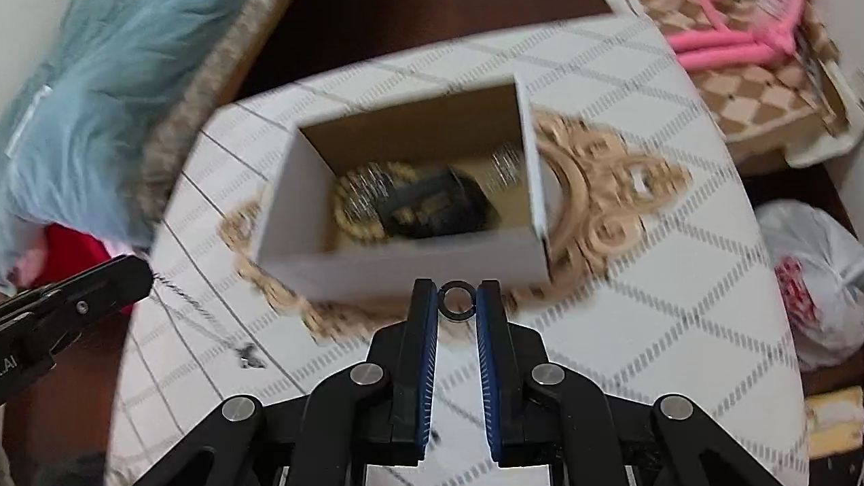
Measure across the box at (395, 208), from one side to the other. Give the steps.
Actual span ≈ 13.6 cm
Edges: (386, 106), (404, 297)
Apparent span = √((404 − 386)² + (297 − 106)²) = 192 px
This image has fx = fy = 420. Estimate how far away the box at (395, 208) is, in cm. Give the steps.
Depth = focal length × actual span ÷ apparent span = 420 × 13.6 ÷ 192 = 29.8 cm
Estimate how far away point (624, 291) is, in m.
0.239
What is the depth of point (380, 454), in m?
0.066
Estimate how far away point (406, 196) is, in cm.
25.7
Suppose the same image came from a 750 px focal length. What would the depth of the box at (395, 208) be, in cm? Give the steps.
Depth = focal length × actual span ÷ apparent span = 750 × 13.6 ÷ 192 = 53.1 cm
